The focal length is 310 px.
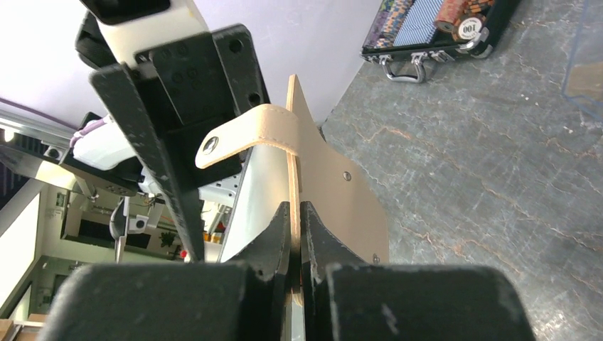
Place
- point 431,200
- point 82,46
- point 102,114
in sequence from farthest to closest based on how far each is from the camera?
point 102,114 → point 431,200 → point 82,46

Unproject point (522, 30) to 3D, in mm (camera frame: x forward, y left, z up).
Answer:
(347, -253, 161)

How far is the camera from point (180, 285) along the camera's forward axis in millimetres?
32

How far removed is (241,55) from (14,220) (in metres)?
4.792

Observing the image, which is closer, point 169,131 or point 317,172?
point 317,172

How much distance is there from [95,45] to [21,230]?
4906mm

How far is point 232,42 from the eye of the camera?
181 millimetres

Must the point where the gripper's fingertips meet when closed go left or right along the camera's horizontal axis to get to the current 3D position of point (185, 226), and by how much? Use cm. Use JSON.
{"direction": "left", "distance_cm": 6.3}

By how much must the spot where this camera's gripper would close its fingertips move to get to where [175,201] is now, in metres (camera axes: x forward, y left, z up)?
(0.023, 0.069, 0.000)

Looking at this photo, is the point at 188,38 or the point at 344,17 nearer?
the point at 188,38

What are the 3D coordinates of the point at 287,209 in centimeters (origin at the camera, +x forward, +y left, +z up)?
(12.7, 0.5, -1.6)

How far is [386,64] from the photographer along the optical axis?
0.537m

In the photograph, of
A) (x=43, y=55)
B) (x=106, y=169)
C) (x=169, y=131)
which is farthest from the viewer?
(x=43, y=55)

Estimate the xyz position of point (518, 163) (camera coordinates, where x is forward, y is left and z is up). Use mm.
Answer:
(304, -218, 8)

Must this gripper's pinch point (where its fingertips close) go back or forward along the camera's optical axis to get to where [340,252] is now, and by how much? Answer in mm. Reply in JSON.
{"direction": "back", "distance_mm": 66}

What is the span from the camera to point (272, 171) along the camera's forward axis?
0.565 feet

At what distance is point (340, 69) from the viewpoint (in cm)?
74.5

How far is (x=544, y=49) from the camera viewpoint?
0.317 meters

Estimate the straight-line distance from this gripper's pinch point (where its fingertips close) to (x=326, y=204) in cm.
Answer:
2.0

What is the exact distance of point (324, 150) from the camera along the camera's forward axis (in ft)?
0.583

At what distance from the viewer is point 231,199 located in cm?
53.1

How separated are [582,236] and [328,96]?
2.019ft

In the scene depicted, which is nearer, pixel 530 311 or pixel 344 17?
pixel 530 311

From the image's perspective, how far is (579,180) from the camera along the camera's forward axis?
0.833 ft

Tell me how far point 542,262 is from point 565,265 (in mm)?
16

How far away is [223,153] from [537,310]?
286mm

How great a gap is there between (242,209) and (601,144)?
11.53 inches
